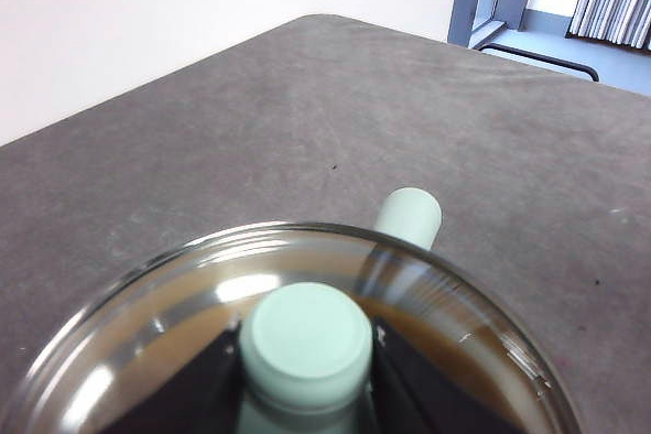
Operator: Does the lid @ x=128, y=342 fall inside the right half of the frame?
[A] yes
[B] no
Robot: B
Operator: Scanning the image from left to right, would you reach the lid after or before the gripper?
[A] after
[B] before
Robot: B
